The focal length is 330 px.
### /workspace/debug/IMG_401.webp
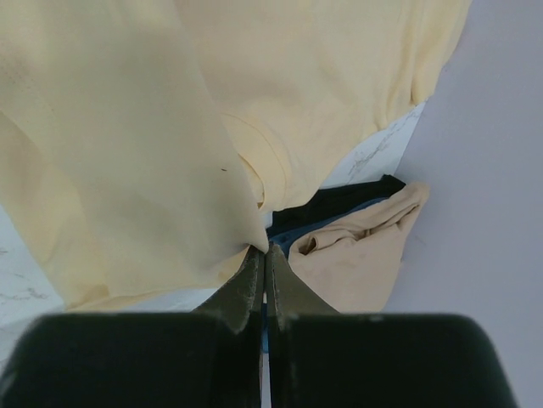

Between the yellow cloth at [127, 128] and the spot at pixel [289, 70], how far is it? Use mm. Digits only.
145
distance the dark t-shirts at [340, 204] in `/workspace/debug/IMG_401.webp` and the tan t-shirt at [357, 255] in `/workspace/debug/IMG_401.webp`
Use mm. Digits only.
65
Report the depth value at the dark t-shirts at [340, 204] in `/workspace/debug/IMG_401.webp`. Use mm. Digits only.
408
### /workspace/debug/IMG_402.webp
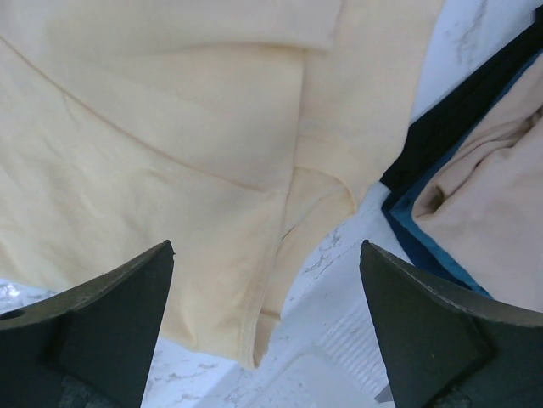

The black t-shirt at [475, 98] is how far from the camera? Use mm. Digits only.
286
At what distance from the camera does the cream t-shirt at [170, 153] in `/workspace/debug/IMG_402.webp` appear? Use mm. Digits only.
222
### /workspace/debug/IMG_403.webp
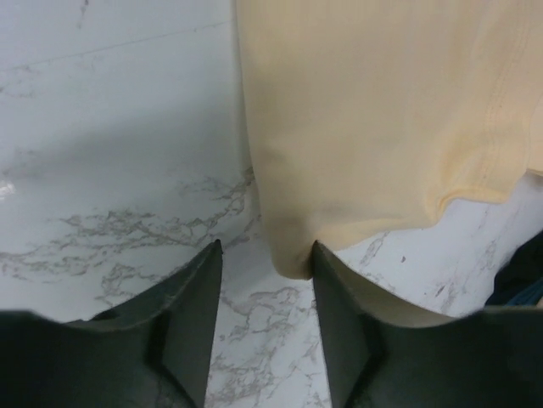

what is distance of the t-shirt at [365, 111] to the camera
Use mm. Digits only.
154
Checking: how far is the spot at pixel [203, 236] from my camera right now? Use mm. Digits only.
148
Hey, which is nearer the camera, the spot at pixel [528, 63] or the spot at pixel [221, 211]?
spot at pixel [221, 211]
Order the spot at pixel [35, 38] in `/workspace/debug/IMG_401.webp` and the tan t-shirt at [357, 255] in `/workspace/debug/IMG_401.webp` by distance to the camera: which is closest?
spot at pixel [35, 38] in `/workspace/debug/IMG_401.webp`
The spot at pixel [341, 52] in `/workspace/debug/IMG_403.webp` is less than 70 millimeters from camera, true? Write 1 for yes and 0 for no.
0
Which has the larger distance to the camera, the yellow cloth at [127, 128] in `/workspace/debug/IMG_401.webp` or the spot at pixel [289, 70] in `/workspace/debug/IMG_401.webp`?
spot at pixel [289, 70] in `/workspace/debug/IMG_401.webp`
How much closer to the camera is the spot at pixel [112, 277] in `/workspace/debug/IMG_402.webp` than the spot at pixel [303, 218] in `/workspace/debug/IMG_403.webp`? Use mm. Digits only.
50
